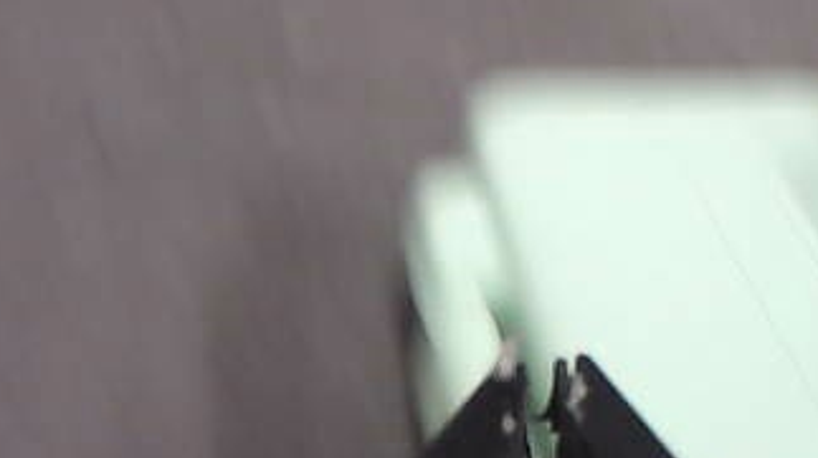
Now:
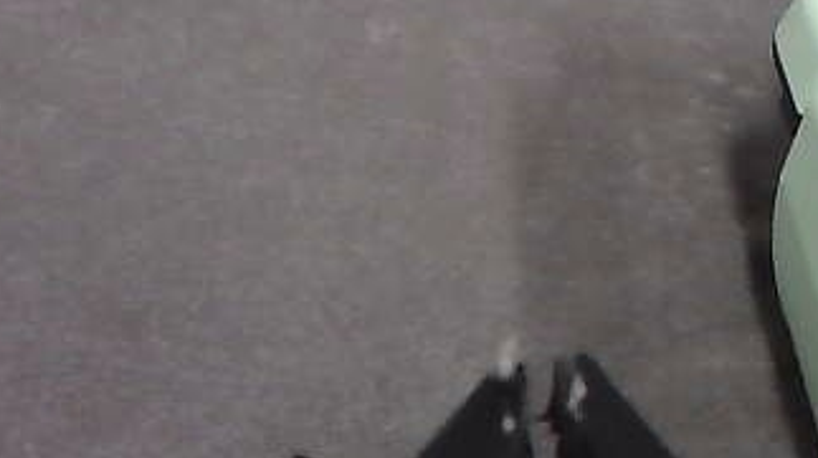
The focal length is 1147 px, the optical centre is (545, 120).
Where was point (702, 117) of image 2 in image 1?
[378, 266]
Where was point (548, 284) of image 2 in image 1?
out of view
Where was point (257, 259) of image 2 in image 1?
out of view
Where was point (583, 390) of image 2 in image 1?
on the gripper
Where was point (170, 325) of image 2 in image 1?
out of view
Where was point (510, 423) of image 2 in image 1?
on the gripper
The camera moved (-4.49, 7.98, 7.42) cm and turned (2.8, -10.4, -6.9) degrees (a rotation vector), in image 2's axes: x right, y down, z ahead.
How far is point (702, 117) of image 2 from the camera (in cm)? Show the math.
Match in image 1: (378, 266)
Lens distortion: small
Without the rotation = (378, 266) rotated by (-2.8, 10.4, 6.9) degrees = (567, 313)
Shift in y = 313 - 117 = 196 px
Pixels from centre = 313 - 120 = 193 px
Depth = (focal length × move down - pixels from centre × move ahead) / shift = (1147 × 7.98 - 193 × 7.42) / 196 = (9153.06 - 1432.06) / 196 = 7721 / 196 = 39.4 cm
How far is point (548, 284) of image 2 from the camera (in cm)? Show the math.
Match in image 1: out of view, so can't triangulate
Depth by eye ≈ 31.3 cm
